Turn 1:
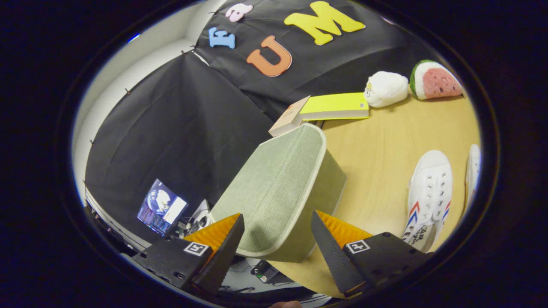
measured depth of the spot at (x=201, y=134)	96.3 centimeters
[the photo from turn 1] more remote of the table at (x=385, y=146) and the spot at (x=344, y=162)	The spot at (x=344, y=162)
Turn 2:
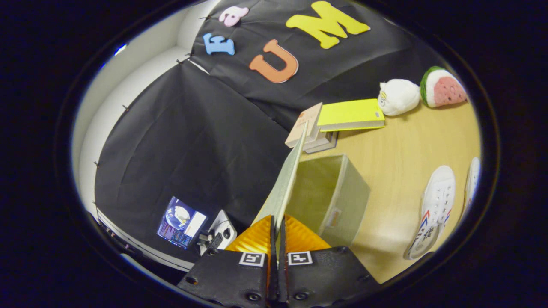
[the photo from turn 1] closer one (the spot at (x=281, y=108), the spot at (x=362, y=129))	The spot at (x=362, y=129)
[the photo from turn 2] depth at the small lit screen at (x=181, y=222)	72.2 centimeters
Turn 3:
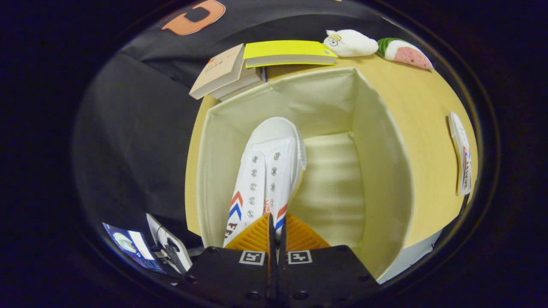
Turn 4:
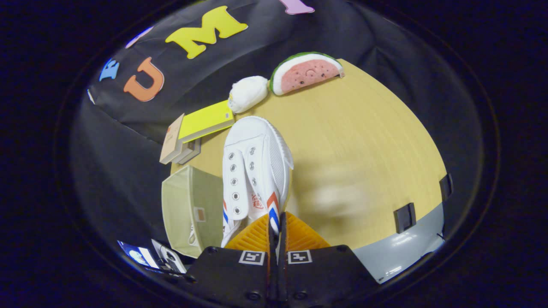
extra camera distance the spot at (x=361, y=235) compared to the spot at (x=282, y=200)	8.1 centimeters
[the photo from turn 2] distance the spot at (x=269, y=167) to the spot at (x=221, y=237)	72.6 centimeters
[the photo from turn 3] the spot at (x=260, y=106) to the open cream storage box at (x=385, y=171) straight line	16.2 centimeters
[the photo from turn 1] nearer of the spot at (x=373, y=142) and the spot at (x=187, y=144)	The spot at (x=373, y=142)
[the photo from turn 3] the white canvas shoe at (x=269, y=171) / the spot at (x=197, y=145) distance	36.0 centimeters
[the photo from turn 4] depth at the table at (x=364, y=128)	31.4 centimeters
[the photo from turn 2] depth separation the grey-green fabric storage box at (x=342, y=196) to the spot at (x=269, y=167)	87.9 centimeters
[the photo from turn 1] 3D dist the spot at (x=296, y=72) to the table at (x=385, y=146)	69.0 centimeters
